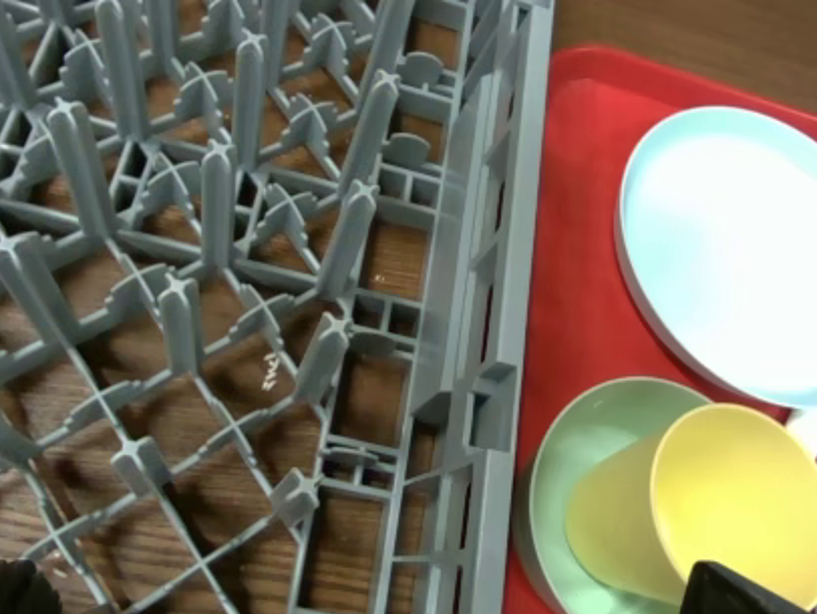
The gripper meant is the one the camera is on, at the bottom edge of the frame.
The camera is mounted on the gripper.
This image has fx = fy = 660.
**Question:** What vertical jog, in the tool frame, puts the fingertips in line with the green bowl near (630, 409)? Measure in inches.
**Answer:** Down 3.1 inches.

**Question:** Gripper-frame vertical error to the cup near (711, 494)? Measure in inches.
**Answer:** Down 3.8 inches.

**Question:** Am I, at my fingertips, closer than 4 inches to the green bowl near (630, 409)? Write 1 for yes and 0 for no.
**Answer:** 0

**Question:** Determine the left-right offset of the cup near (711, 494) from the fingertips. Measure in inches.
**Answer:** Right 5.7 inches.

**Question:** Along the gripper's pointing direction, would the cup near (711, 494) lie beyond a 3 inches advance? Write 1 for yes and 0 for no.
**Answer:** 1

